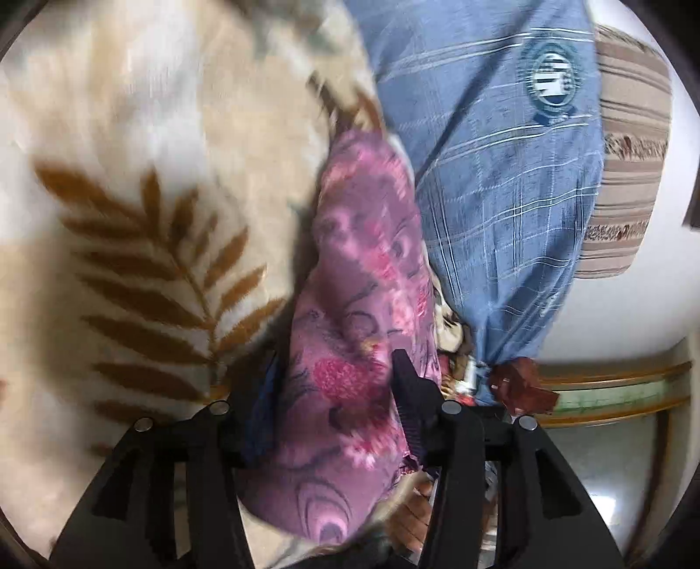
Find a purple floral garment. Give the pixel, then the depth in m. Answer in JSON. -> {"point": [363, 280], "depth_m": 0.120}
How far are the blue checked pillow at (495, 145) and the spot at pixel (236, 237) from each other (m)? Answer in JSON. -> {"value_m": 0.384}
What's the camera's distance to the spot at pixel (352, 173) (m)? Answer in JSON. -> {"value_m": 0.159}
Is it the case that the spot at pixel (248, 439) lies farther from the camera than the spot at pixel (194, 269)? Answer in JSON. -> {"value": false}
